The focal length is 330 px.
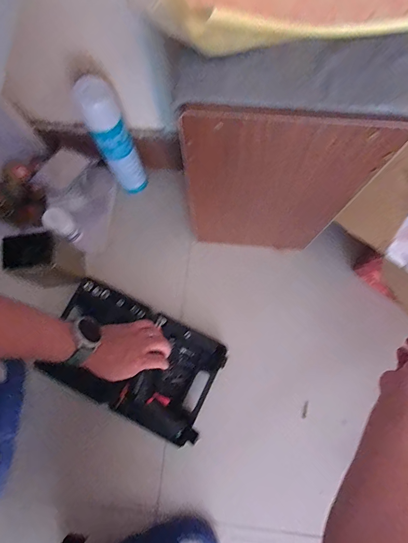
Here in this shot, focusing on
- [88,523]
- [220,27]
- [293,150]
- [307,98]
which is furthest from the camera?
[88,523]

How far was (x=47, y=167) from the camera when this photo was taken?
0.686 m

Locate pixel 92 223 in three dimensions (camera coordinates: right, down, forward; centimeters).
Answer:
(-24.7, -10.7, 72.4)

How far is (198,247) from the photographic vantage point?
733mm

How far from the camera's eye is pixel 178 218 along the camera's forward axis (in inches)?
29.04

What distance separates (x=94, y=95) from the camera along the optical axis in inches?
19.79

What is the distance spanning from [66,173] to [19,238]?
0.183 m

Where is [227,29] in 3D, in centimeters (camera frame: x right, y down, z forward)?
(1.8, -19.2, 25.8)

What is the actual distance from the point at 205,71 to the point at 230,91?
0.035m

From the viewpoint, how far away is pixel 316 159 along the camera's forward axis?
394 millimetres

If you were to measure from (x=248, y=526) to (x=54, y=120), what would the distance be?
0.881 metres

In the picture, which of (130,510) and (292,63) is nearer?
(292,63)

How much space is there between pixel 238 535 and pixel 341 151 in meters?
0.674

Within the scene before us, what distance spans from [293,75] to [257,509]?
0.712 meters

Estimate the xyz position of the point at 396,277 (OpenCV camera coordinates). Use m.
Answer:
(0.382, 0.012, 0.647)

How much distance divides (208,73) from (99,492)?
722 mm

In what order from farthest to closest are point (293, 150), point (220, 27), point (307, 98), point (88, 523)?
point (88, 523)
point (293, 150)
point (307, 98)
point (220, 27)

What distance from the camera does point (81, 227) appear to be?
71.5 centimetres

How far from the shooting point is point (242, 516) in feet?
2.039

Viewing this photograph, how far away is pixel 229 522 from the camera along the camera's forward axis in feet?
2.035

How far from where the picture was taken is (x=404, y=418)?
39.3 cm

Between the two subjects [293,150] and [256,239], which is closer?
[293,150]

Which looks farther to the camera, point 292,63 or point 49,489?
point 49,489
